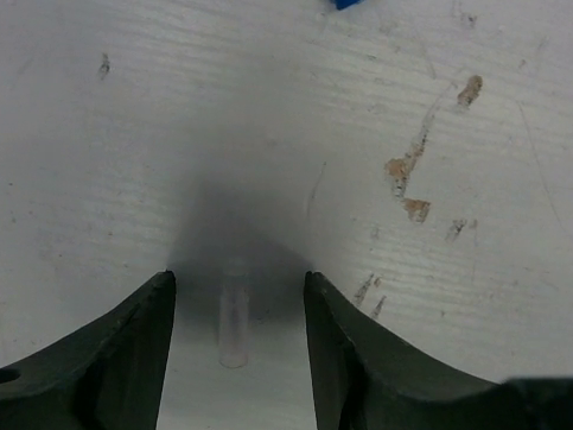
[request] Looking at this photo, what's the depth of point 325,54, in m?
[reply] 0.131 metres
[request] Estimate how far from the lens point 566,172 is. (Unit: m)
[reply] 0.143 metres
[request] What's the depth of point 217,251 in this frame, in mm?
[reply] 149 millimetres
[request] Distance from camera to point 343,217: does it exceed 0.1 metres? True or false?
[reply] true
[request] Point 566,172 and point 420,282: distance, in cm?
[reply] 5.5 centimetres
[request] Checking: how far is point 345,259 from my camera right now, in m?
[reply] 0.150 metres
